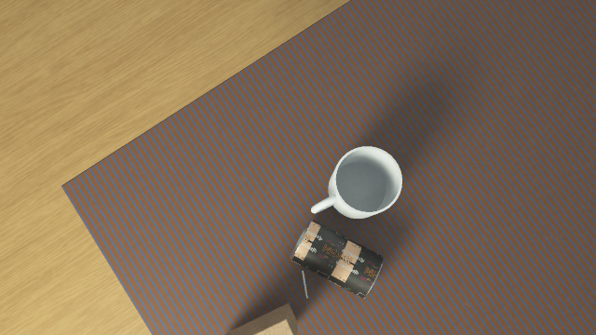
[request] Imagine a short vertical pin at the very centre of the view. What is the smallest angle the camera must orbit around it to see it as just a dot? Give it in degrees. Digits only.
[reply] 9
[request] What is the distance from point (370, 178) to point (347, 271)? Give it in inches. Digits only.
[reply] 6
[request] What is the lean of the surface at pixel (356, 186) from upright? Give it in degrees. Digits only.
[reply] 90
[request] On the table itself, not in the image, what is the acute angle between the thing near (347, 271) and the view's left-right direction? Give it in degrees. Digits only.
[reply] 28
